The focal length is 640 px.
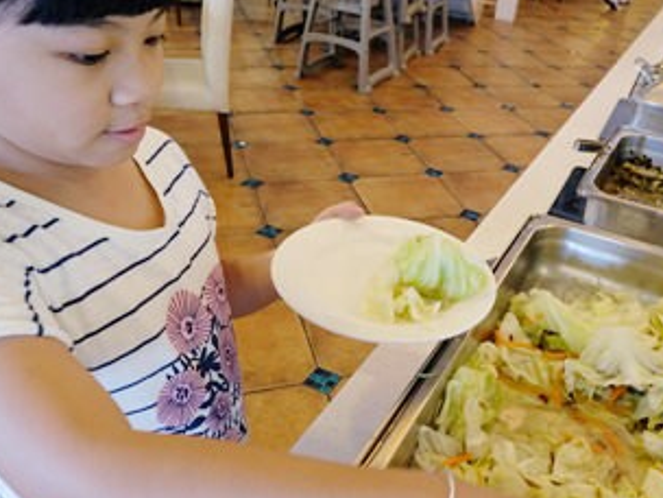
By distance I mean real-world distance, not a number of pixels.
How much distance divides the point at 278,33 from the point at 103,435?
5749 millimetres

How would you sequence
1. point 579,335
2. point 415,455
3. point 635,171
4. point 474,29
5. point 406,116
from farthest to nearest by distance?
point 474,29, point 406,116, point 635,171, point 579,335, point 415,455

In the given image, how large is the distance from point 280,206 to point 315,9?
7.10 feet

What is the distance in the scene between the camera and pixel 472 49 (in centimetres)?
635

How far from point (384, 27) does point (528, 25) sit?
304 centimetres

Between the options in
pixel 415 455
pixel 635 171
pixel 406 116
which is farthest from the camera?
pixel 406 116

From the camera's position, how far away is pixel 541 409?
3.12 feet

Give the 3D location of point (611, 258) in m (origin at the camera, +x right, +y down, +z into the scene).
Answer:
(0.56, 0.02, 1.21)

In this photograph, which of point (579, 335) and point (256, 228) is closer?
point (579, 335)

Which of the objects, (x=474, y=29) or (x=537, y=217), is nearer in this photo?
(x=537, y=217)

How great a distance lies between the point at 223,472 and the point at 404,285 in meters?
0.48

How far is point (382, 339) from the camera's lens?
0.76 meters

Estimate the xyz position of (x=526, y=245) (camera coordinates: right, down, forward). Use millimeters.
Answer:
(383, -5, 1211)

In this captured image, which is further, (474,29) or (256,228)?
(474,29)

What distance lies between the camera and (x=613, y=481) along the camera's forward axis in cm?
84

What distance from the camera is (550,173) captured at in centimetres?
179

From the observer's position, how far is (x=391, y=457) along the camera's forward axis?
780 mm

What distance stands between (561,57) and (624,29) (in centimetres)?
201

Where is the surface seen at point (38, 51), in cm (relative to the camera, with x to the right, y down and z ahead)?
(-26, -18, 64)

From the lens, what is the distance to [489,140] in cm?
441

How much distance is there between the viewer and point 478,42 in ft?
21.6

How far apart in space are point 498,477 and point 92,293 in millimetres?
539

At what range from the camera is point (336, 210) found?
1.10 metres
